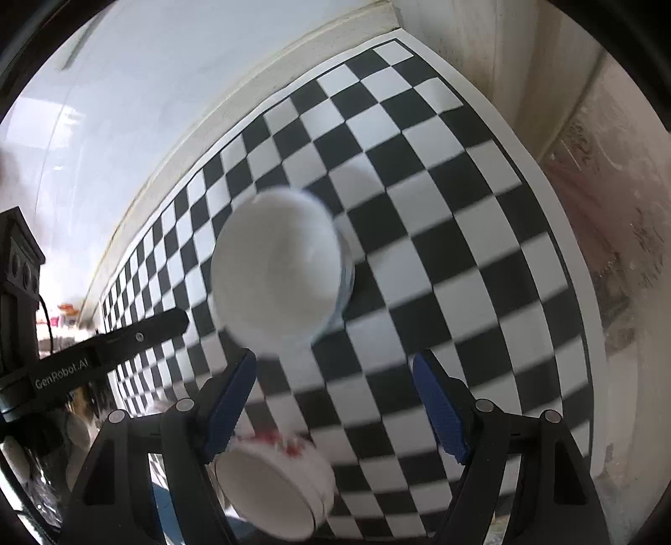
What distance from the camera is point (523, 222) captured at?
15.2cm

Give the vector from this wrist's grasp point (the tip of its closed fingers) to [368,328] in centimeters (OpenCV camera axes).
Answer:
(2.7, -0.1, 7.4)

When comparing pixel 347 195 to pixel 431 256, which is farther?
pixel 347 195

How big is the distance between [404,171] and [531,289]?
13.6 cm

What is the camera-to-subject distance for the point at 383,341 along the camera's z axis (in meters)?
0.20

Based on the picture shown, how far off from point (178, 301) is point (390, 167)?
1.000 feet

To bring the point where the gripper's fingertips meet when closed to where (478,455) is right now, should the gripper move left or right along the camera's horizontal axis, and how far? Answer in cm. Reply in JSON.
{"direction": "right", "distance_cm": 3.6}

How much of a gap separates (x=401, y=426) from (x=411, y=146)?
235 mm

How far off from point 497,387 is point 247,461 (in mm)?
204

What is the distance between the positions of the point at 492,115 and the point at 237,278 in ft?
0.85

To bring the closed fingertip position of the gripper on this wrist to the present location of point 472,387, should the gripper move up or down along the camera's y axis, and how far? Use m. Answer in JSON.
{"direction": "down", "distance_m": 0.043}

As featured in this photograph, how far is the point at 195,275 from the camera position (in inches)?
11.42

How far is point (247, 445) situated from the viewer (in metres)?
0.18

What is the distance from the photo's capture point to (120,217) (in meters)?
0.32

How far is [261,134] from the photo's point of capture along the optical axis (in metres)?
0.25

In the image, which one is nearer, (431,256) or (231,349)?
(431,256)

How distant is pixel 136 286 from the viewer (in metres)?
0.37

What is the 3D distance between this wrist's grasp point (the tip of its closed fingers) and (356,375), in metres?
0.09

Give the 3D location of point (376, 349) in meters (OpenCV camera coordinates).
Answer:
(0.034, 0.052, 0.200)

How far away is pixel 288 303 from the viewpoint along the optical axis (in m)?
0.23

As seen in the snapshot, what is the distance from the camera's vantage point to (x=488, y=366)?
0.16m

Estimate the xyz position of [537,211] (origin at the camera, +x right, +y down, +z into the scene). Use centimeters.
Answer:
(15.6, -5.5, 14.6)

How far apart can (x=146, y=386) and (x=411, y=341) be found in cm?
47.6

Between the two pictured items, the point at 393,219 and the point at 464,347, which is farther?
the point at 393,219

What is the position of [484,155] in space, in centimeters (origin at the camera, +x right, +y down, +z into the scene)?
(12.1, -10.3, 16.3)
